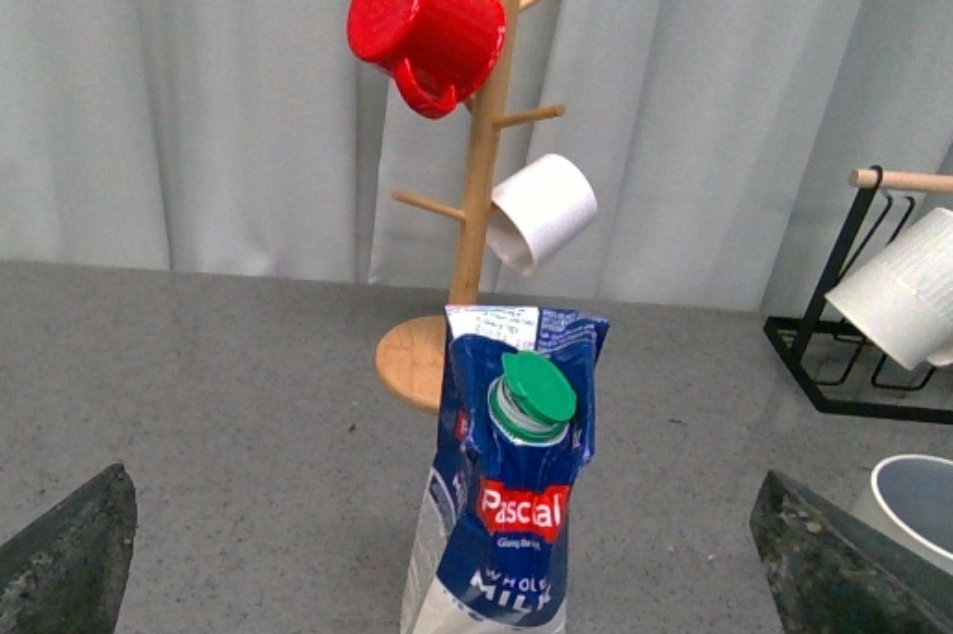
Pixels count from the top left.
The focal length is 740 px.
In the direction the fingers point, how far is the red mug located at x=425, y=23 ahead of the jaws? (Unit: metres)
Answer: 0.369m
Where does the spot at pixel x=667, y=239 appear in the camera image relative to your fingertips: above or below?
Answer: above
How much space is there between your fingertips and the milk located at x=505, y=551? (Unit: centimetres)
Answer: 17.8cm
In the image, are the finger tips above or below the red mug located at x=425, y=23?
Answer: below
